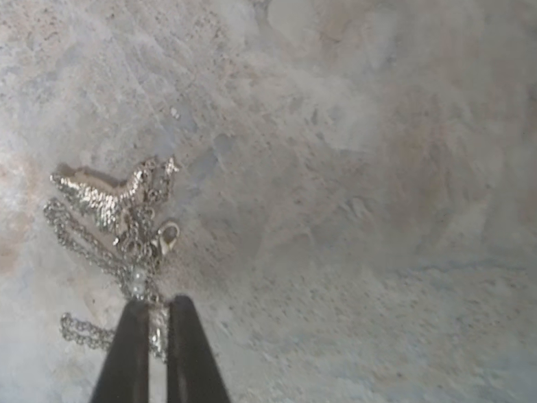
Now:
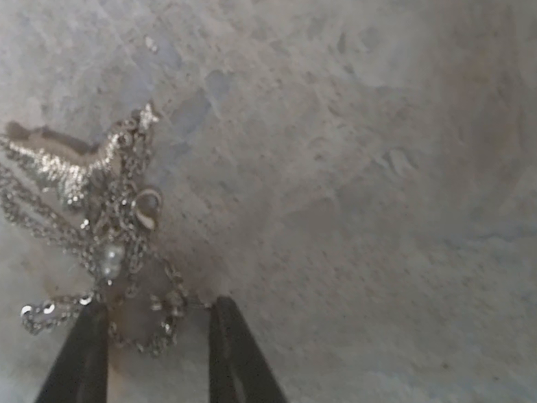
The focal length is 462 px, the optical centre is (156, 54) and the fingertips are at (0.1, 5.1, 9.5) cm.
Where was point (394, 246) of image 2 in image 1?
[356, 273]
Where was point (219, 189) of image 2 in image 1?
[222, 224]
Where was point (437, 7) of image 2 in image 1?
[383, 93]
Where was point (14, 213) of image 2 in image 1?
[65, 239]
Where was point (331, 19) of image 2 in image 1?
[307, 99]
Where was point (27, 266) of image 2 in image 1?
[71, 282]
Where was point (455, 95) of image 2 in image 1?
[399, 157]
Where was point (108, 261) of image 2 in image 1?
[135, 281]
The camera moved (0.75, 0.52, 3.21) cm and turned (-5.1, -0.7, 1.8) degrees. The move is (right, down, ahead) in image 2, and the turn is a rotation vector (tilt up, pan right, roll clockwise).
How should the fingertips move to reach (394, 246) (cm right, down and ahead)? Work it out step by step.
In image 1: (356, 273)
Lens distortion: small
Corrected for the turn = (356, 273) rotated by (5.1, 0.7, -1.8) degrees = (361, 219)
Disparity in x = 361 − 394 = -33 px
Pixels from centre = 361 − 156 = 205 px
Depth = (focal length × move right − pixels from centre × move ahead) / disparity = (462 × 0.75 − 205 × 3.21) / (-33) = (346.5 − 658.05) / (-33) = -311.55 / (-33) = 9.4 cm
Right of the camera ≈ 4.9 cm
Down from the camera ≈ 3.7 cm
Offset = (right, down, depth) − fingertips = (4.9, 3.7, 9.4) − (0.1, 5.1, 9.5) = (4.8, -1.4, -0.1) cm
Between the fingers? maybe
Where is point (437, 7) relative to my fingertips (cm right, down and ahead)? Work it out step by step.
In image 1: (383, 93)
Lens distortion: small
Corrected for the turn = (383, 93) rotated by (5.1, 0.7, -1.8) degrees = (390, 45)
Disparity in x = 390 − 437 = -47 px
Pixels from centre = 390 − 156 = 234 px
Depth = (focal length × move right − pixels from centre × move ahead) / disparity = (462 × 0.75 − 234 × 3.21) / (-47) = (346.5 − 751.14) / (-47) = -404.64 / (-47) = 8.6 cm
Right of the camera = (x − centre x) × depth / focal length = (437 − 156) × 8.6 / 462 = 5.2 cm
Down from the camera = (y − centre y) × depth / focal length = (7 − 54) × 8.6 / 462 = -0.9 cm
Offset = (right, down, depth) − fingertips = (5.2, -0.9, 8.6) − (0.1, 5.1, 9.5) = (5.1, -6.0, -0.9) cm
Between the fingers? no
